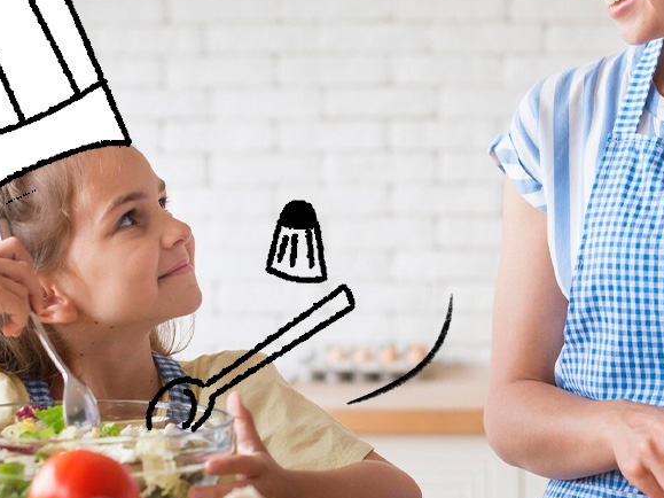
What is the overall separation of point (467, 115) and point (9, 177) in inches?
76.5

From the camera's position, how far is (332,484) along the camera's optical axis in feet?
4.07

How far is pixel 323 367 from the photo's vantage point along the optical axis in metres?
2.96

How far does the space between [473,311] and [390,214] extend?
1.02 feet

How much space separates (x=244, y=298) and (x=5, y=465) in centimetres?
219

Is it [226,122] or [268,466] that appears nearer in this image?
[268,466]

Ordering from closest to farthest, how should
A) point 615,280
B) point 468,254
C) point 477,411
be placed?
point 615,280 → point 477,411 → point 468,254

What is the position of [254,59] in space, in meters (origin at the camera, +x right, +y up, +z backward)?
(-0.19, 0.46, -3.15)

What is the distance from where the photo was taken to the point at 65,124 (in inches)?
51.6

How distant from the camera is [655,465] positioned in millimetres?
1210

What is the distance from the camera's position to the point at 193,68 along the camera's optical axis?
3.15 meters

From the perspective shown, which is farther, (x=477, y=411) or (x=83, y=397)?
(x=477, y=411)

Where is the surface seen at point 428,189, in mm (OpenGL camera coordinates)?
(234, 143, -3147)

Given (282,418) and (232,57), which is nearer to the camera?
(282,418)

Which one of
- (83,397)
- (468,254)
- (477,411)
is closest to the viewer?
(83,397)

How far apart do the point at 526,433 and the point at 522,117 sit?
1.31 feet

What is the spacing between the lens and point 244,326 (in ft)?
10.4

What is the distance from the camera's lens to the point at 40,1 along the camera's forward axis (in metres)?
1.34

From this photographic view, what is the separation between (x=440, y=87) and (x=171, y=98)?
25.8 inches

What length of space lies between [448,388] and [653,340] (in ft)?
4.64

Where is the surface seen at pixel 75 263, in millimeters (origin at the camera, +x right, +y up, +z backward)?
(-285, -16, -1452)

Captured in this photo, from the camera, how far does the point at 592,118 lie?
1.60 meters

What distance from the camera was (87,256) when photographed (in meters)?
1.45
